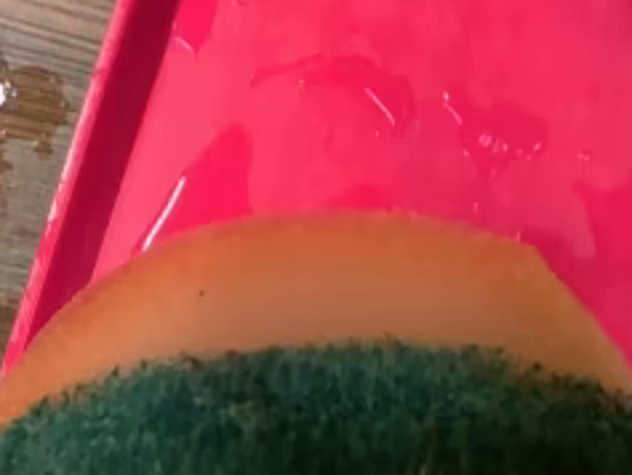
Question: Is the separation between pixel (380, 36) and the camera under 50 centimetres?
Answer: Yes.

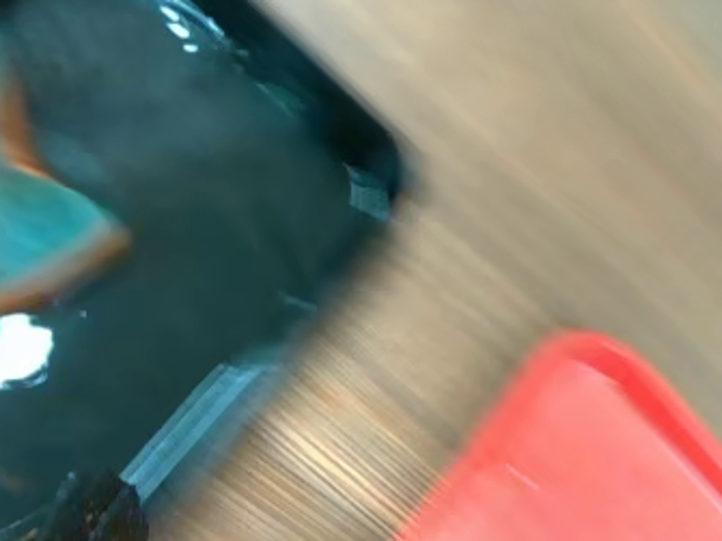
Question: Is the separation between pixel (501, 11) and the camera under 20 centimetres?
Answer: No.

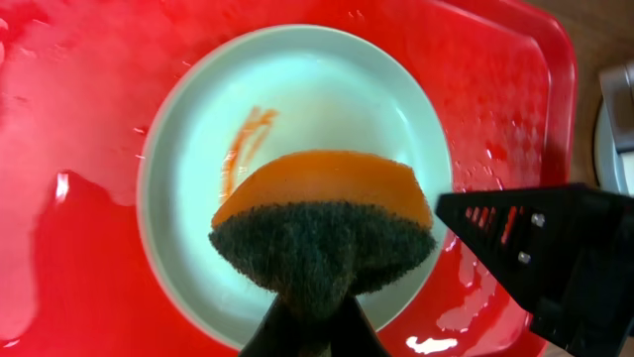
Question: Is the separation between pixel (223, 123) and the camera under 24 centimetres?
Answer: Yes.

